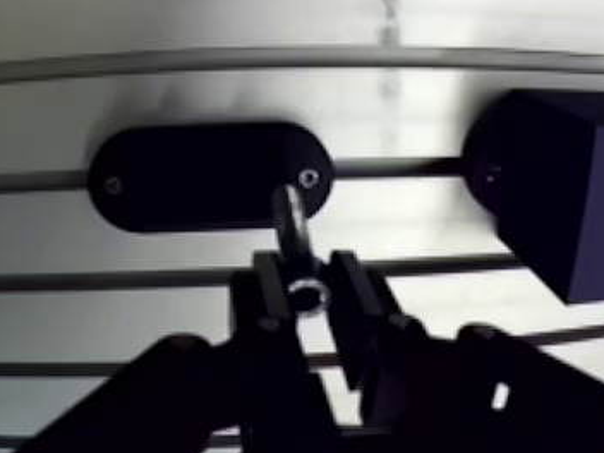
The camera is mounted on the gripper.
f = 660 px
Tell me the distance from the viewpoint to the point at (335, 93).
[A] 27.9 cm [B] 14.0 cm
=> [A] 27.9 cm
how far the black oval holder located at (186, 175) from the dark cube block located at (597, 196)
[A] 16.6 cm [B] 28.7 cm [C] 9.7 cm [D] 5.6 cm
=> [A] 16.6 cm
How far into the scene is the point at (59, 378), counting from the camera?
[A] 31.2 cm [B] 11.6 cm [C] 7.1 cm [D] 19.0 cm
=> [A] 31.2 cm
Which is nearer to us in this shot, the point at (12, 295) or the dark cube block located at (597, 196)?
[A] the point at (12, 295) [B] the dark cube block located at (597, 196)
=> [B] the dark cube block located at (597, 196)
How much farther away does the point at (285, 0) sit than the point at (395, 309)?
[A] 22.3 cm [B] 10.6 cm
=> [B] 10.6 cm
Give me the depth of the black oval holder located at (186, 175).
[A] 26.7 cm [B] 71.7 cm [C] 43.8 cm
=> [A] 26.7 cm
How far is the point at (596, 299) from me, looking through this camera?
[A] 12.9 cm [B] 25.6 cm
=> [B] 25.6 cm
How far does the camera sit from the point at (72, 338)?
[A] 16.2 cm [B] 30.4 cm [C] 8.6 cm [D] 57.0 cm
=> [B] 30.4 cm
